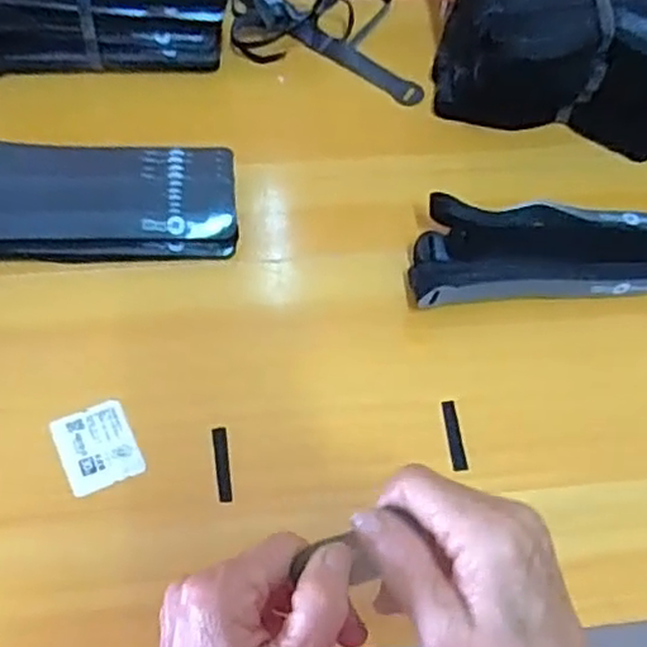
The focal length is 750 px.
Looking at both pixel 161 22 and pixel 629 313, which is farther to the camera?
pixel 161 22

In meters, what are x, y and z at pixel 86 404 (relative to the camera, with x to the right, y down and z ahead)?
(-0.163, 0.058, 0.513)

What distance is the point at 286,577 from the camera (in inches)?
10.50

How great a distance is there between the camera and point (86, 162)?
595 millimetres

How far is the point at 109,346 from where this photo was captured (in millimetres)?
537

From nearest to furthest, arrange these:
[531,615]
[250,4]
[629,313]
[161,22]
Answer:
[531,615] < [629,313] < [161,22] < [250,4]

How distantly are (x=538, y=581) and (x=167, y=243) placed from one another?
0.407 m

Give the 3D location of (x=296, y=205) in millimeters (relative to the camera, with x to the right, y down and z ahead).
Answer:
(-21, -89, 626)

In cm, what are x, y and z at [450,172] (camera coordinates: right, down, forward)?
(10.5, -11.8, 65.1)

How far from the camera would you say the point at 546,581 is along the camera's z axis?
25.8 centimetres

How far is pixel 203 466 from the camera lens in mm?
495

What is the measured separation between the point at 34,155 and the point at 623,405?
481 mm

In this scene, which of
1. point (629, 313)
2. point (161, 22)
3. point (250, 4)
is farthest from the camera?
point (250, 4)

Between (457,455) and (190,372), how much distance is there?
0.197 metres

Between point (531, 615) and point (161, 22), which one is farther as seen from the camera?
point (161, 22)

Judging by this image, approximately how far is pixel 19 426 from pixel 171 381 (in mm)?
105

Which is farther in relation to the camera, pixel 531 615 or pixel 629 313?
pixel 629 313

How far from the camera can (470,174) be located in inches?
25.59

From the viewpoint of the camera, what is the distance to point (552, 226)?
574 millimetres

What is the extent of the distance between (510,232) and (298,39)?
11.22 inches

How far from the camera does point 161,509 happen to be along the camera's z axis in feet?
1.567

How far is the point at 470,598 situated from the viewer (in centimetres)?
25.3

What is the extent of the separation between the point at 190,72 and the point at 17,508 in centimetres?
41.3
